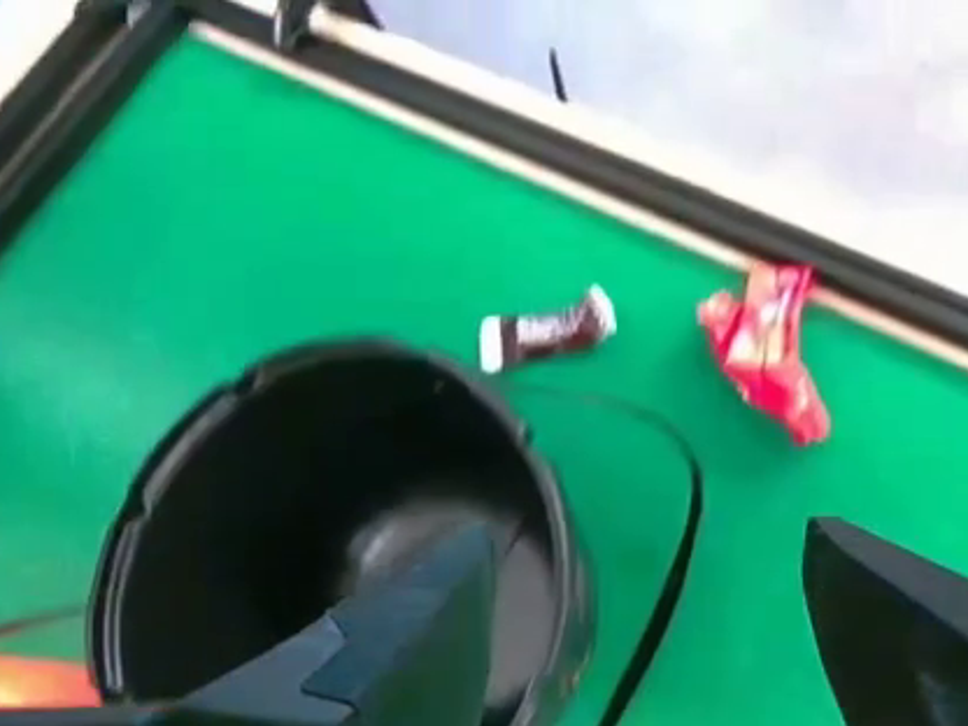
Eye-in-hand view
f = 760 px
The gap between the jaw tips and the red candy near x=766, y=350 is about 263 mm.
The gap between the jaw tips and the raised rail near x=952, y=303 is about 319 mm.
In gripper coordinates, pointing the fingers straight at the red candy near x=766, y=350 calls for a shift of 72 mm right and 38 mm down.
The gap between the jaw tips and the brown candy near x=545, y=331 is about 311 mm.
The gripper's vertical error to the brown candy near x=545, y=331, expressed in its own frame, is 43 mm down.
